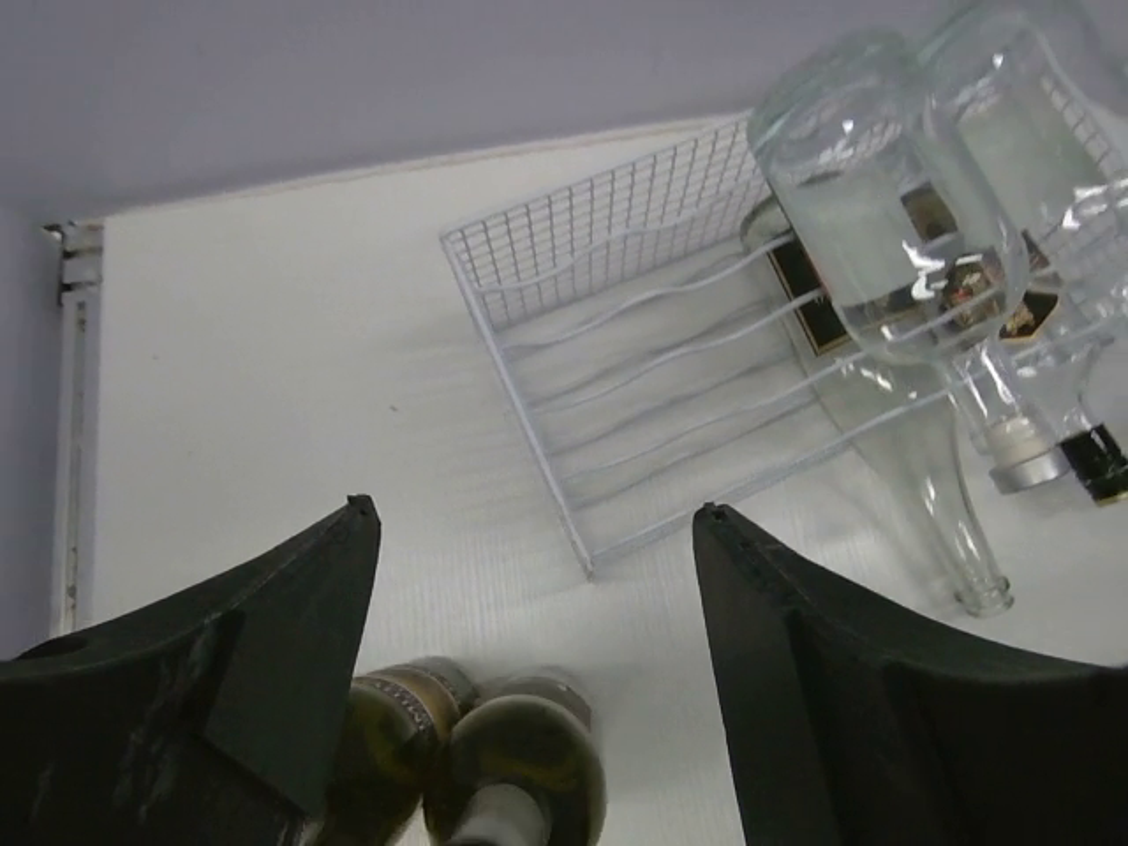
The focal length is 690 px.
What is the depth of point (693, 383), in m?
0.506
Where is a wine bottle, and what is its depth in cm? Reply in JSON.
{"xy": [519, 779], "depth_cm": 25.1}
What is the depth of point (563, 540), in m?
0.482
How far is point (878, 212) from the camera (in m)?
0.381
